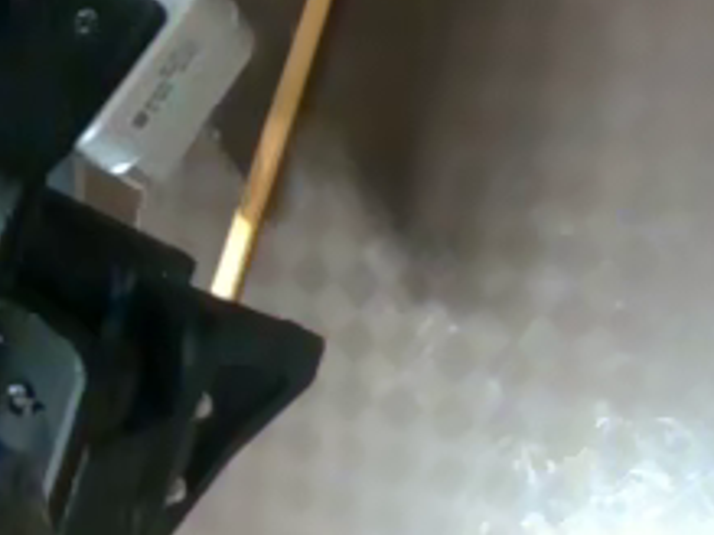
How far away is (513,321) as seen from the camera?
0.304 m

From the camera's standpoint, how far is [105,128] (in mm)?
206

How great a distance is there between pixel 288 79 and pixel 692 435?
0.164 metres

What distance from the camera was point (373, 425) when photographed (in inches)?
13.17

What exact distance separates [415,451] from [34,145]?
16.7cm

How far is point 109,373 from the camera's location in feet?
0.714

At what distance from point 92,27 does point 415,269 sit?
141 millimetres

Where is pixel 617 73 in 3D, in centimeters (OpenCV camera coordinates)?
(7.1, -5.3, 27.8)

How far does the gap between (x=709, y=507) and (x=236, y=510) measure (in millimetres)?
161

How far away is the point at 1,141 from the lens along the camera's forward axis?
199mm

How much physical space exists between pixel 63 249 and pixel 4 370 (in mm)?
28

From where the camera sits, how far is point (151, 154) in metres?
0.220

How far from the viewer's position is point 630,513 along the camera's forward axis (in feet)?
0.947

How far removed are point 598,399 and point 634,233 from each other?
0.048 m

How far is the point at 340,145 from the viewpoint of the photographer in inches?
13.06

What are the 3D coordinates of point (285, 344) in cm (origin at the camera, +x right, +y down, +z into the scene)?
(-1.6, 1.8, 27.5)

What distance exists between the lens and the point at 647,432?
0.931 ft

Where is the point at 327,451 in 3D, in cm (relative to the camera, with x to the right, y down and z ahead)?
(-0.7, 5.7, 34.5)
